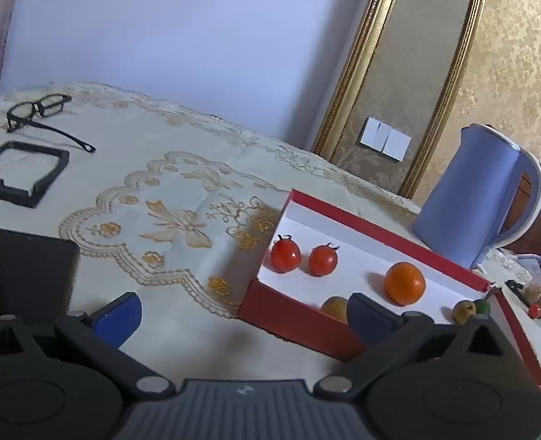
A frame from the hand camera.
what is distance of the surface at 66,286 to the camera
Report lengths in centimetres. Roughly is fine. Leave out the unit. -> 15
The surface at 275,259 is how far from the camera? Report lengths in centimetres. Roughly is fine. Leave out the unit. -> 25
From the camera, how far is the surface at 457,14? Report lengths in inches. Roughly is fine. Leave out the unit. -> 30
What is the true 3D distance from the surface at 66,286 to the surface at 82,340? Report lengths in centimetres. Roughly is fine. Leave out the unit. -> 10
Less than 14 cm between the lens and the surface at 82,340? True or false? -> true
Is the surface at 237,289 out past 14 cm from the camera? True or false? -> true
